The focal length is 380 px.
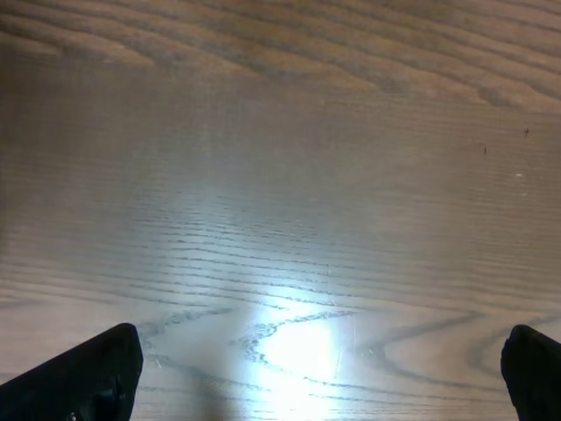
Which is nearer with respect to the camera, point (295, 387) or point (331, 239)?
point (331, 239)

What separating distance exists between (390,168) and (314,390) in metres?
0.21

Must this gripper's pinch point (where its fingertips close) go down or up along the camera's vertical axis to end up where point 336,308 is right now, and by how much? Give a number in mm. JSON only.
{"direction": "down", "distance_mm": 49}

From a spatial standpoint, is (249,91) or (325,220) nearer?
(249,91)

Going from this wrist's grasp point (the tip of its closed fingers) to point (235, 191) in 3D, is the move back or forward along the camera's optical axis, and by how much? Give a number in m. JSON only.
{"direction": "forward", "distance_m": 0.200}

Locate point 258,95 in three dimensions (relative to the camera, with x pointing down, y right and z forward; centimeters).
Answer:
(-8.3, -1.5, 27.9)

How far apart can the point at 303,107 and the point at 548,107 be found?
0.20m

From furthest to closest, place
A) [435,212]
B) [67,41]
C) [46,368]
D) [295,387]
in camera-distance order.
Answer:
1. [295,387]
2. [435,212]
3. [67,41]
4. [46,368]

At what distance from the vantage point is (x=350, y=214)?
301mm

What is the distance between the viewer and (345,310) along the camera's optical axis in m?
0.32

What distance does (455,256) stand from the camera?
311 mm

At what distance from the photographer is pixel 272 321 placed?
320mm

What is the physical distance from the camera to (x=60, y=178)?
0.949ft

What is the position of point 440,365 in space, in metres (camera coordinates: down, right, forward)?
(0.143, 0.147, 0.335)

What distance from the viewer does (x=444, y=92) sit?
0.28 meters

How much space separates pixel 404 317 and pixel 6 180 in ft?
1.07

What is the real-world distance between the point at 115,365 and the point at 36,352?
0.29 m

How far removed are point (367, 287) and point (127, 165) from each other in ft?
0.69

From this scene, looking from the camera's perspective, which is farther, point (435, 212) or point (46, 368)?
point (435, 212)

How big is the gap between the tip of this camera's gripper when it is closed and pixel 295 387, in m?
0.27

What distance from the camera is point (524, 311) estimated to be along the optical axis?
1.066ft

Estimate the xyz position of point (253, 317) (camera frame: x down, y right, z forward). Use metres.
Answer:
(0.089, -0.022, 0.319)

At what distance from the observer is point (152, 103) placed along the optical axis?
0.914ft

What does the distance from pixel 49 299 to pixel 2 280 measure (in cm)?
3.5

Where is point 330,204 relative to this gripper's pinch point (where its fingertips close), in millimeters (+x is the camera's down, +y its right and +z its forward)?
(-39, 30, 204)

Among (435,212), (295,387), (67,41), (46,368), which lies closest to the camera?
(46,368)

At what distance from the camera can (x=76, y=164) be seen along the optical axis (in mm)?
287
